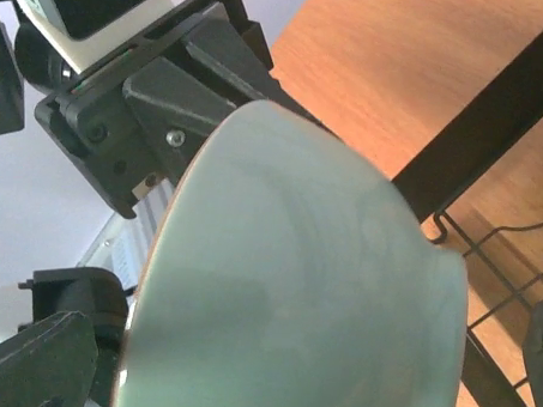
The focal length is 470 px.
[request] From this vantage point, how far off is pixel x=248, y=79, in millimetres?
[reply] I'd estimate 172 millimetres.
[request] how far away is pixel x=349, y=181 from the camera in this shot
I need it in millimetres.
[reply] Pixel x=349, y=181 sits about 110 millimetres away.
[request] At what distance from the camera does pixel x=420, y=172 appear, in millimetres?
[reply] About 260 millimetres.
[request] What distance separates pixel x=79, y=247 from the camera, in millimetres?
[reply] About 707 millimetres from the camera.
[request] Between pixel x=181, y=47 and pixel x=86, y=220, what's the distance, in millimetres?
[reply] I'd say 558 millimetres.
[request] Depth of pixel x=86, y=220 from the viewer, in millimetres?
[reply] Depth: 687 millimetres.
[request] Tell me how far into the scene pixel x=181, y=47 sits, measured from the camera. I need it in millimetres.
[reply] Roughly 184 millimetres.
